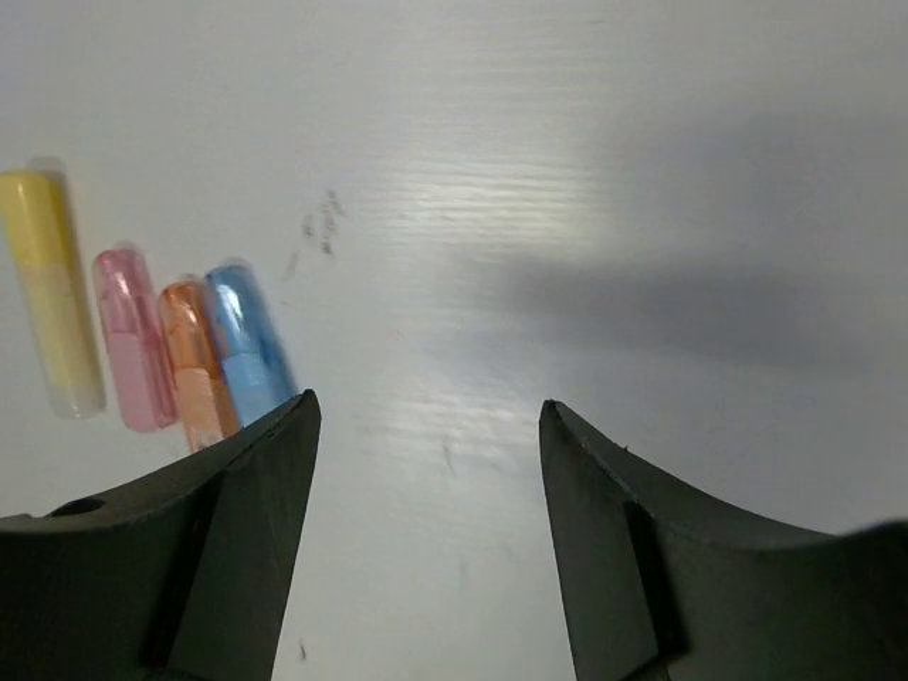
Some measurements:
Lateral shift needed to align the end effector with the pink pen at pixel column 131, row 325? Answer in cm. Left 14.2 centimeters
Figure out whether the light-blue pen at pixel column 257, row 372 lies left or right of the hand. Left
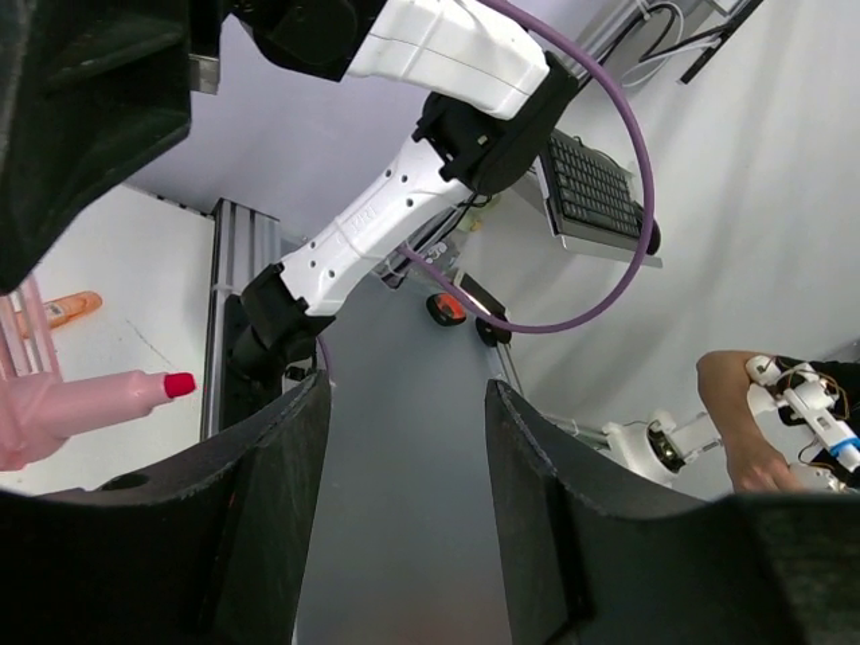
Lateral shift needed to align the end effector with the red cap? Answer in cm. Left 4.8 centimeters
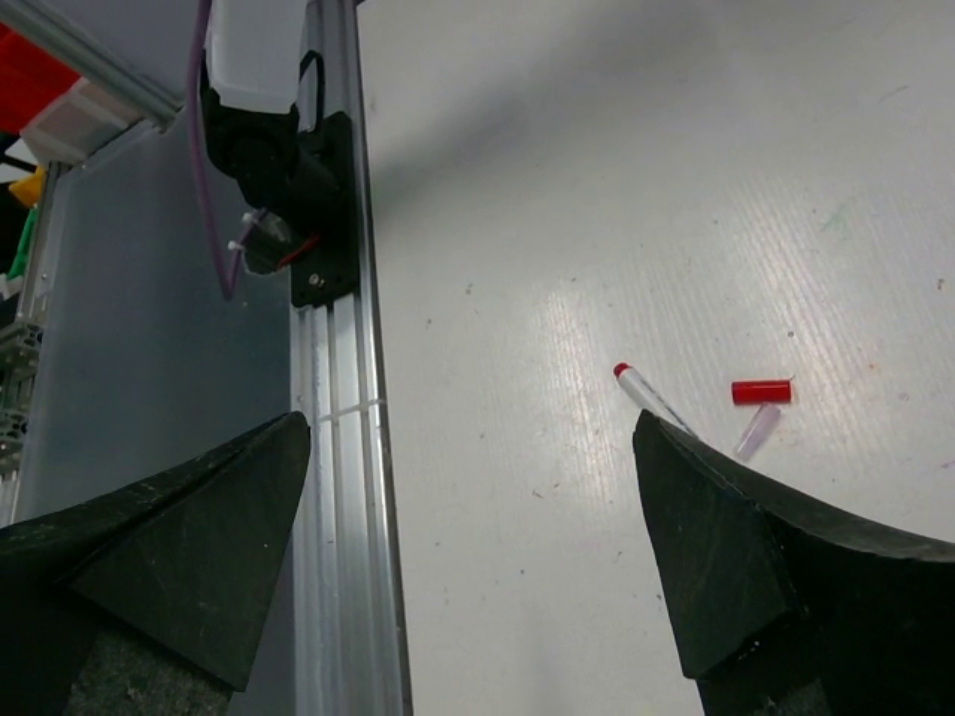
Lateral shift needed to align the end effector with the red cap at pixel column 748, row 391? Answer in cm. Right 15.2 centimeters
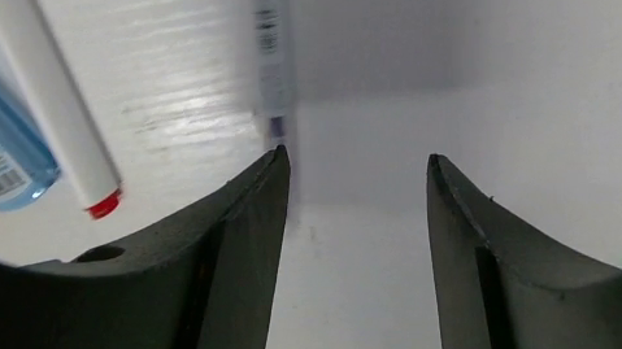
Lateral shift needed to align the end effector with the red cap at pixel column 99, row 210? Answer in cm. Left 8.9 centimeters
